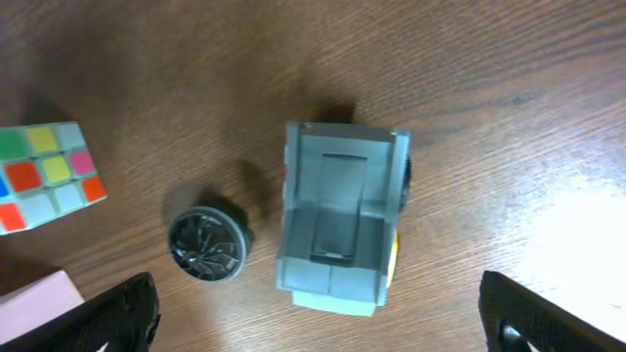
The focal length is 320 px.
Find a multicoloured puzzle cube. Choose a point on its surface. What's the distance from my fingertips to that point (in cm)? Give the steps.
Where the fingertips would meet: at (309, 291), depth: about 9.5 cm
Multicoloured puzzle cube: at (51, 185), depth: about 18.8 cm
Forward = object depth - fingertip depth = 18.8 - 9.5 = 9.3 cm
Right of the fingertips: about -15.5 cm
Down from the fingertips: about -2.9 cm
Total distance = sqrt(forward^2 + right^2 + down^2) = sqrt(9.3^2 + (-15.5)^2 + (-2.9)^2) = 18.3 cm
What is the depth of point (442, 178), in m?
0.183
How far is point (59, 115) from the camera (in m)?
0.217
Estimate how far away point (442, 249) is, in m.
0.193
